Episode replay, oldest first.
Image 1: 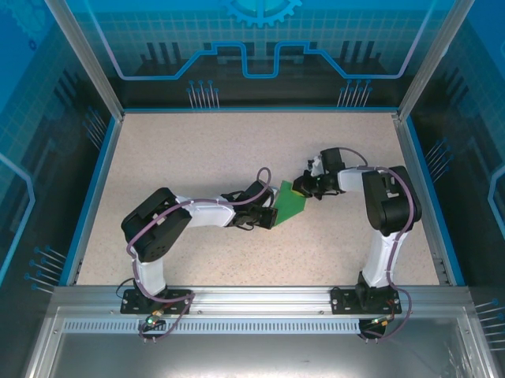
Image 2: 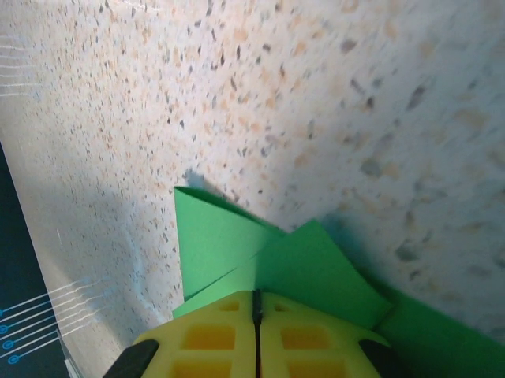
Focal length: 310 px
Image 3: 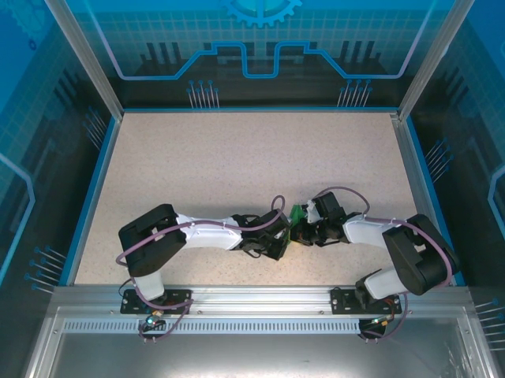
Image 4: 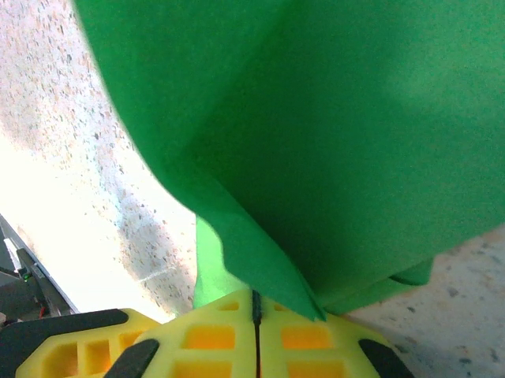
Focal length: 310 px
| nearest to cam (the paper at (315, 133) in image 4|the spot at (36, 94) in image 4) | The paper at (315, 133) in image 4. |
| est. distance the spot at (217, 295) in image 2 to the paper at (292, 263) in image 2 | 4 centimeters. |
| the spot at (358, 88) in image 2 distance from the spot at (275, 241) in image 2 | 4 centimeters. |
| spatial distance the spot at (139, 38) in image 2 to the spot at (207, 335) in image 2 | 10 centimeters. |
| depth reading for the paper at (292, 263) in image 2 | 8 centimeters. |
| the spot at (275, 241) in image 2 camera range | 8 centimeters. |
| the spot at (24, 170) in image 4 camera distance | 28 centimeters. |
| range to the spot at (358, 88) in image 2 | 6 centimeters. |
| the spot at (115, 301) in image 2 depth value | 23 centimeters. |
